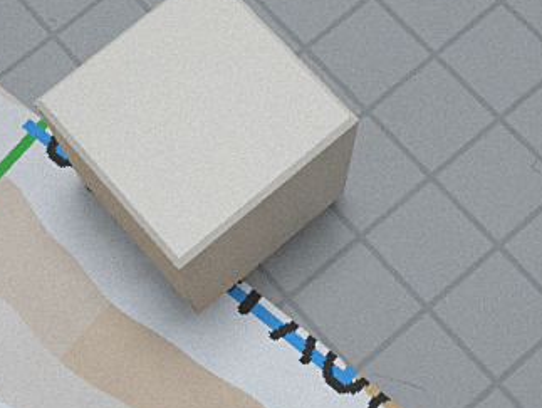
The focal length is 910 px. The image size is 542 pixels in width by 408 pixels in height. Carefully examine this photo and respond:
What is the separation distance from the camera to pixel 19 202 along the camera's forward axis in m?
0.241

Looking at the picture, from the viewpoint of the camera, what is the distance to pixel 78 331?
23.0 cm

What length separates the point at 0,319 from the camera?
0.757ft

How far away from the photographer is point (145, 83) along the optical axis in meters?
0.197

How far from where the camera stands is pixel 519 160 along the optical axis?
245 mm

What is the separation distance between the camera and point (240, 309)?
0.231 meters

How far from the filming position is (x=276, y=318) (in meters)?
0.230

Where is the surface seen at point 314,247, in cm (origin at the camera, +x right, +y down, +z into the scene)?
(1.1, 1.1, 23.8)

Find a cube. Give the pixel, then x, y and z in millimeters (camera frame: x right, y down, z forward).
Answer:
[203, 136], at (-14, -14, 193)

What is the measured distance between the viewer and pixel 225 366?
22.7 centimetres
